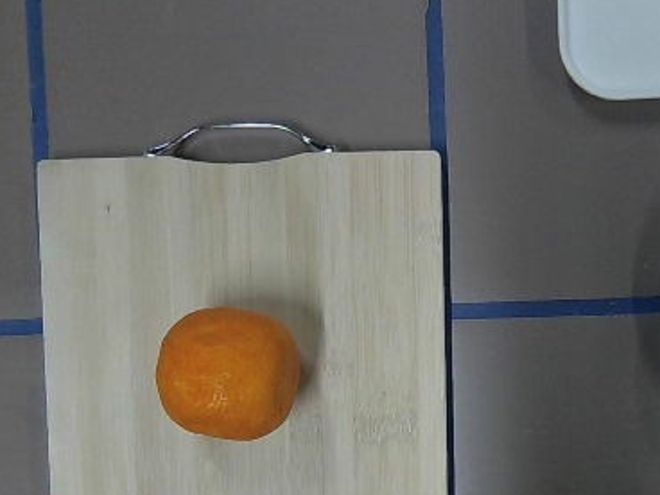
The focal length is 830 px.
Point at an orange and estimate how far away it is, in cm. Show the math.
Pixel: (230, 359)
Endpoints: (158, 359), (298, 387)
Size in the image = √((298 − 158)² + (387 − 359)²) = 143 px
Actual size ≈ 7.5 cm
Depth = focal length × actual size / size in the image = 830 × 7.5 / 143 = 43.5 cm
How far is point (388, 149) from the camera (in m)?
0.49
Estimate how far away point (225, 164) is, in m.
0.48
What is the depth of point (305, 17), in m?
0.49
